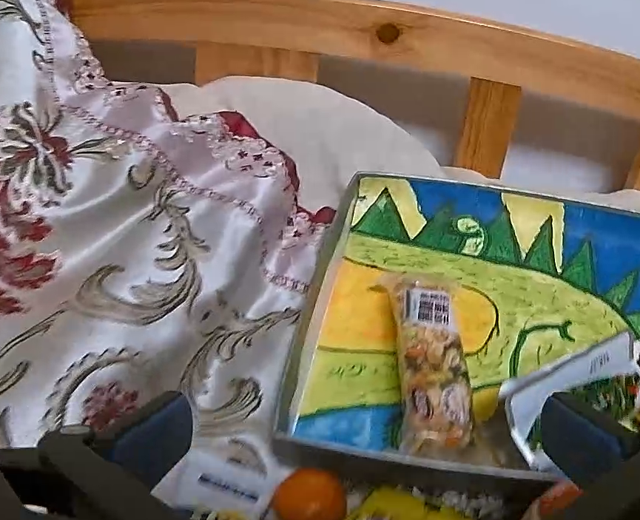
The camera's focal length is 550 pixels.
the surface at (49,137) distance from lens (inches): 14
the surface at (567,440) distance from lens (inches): 4
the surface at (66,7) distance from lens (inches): 18
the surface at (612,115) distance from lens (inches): 19
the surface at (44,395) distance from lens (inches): 9
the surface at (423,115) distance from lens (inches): 20
